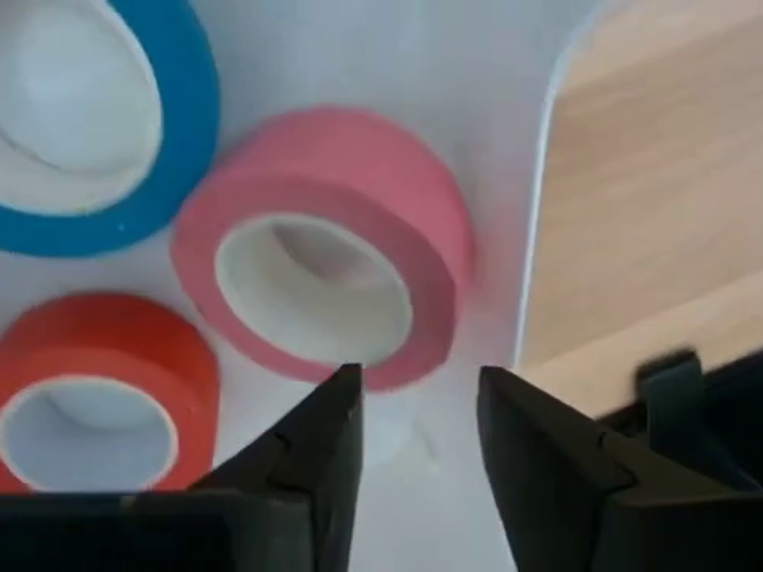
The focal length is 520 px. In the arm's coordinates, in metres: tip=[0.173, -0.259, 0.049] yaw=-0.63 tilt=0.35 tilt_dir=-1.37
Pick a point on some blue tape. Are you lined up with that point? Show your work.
Blue tape: at (38, 235)
Where the gripper would land: (404, 354)
Offset right in the image ~ -0.071 m
Offset up in the image ~ 0.028 m
Image right, in the arm's axes = (cos(yaw), sin(yaw)) = (cos(-0.63), sin(-0.63)) = (0.808, -0.589)
Image up, in the arm's axes = (-sin(yaw), cos(yaw)) = (0.589, 0.808)
Move = offset right * image right + offset up * image up = -0.071 * (0.808, -0.589) + 0.028 * (0.589, 0.808) = (-0.041, 0.064) m
Goal = tip + move = (0.173, -0.259) + (-0.041, 0.064) = (0.132, -0.195) m
Distance to move = sqrt((-0.041)**2 + 0.064**2) = 0.076 m
Lined up (within 0.02 m)? 0.076 >= 0.02, so no
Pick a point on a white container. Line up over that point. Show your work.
White container: at (452, 64)
Where the gripper would land: (404, 354)
Offset right in the image ~ 0.026 m
Offset up in the image ~ 0.053 m
Image right, in the arm's axes = (cos(yaw), sin(yaw)) = (cos(-0.63), sin(-0.63)) = (0.808, -0.589)
Image up, in the arm's axes = (-sin(yaw), cos(yaw)) = (0.589, 0.808)
Move = offset right * image right + offset up * image up = 0.026 * (0.808, -0.589) + 0.053 * (0.589, 0.808) = (0.052, 0.028) m
Goal = tip + move = (0.173, -0.259) + (0.052, 0.028) = (0.225, -0.231) m
Distance to move = sqrt(0.052**2 + 0.028**2) = 0.059 m
Lined up already (within 0.02 m)? 0.059 >= 0.02, so no
